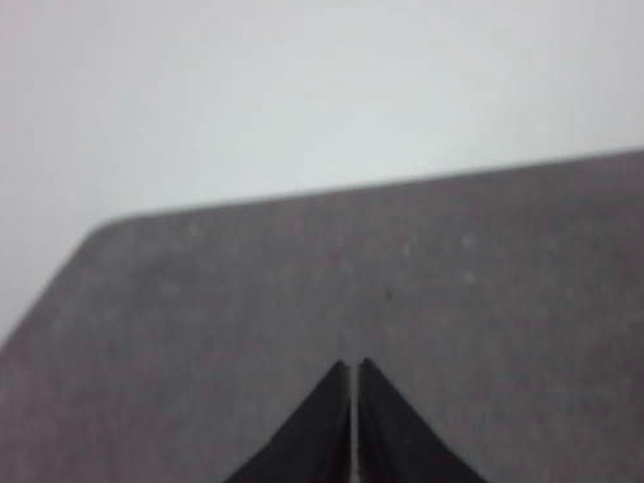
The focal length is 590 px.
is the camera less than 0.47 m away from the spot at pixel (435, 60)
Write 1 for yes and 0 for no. 0
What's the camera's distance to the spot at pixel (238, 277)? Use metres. 0.587 m
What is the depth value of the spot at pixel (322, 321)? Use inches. 19.6 in
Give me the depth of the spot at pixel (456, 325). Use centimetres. 46.7 cm
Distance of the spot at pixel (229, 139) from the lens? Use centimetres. 72.2 cm
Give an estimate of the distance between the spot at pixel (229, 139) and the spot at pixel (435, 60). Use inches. 10.4 in
